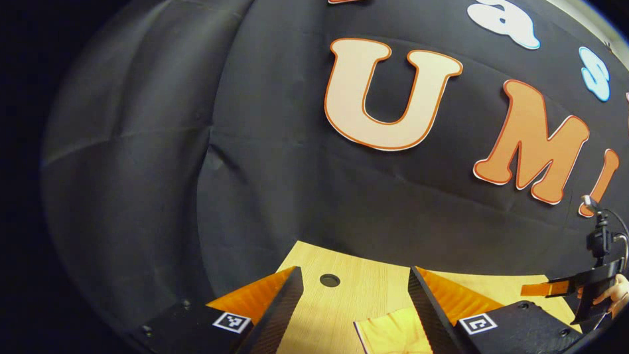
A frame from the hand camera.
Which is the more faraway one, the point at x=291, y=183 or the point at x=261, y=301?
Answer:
the point at x=291, y=183
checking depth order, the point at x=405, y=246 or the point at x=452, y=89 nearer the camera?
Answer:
the point at x=452, y=89
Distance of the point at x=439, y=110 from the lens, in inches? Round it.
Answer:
17 in
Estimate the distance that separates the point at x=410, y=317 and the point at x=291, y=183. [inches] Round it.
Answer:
21 in
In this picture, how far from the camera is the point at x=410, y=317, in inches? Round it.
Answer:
15 in
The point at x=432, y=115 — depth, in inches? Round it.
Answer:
17 in
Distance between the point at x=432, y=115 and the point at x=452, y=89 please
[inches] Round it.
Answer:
4 in
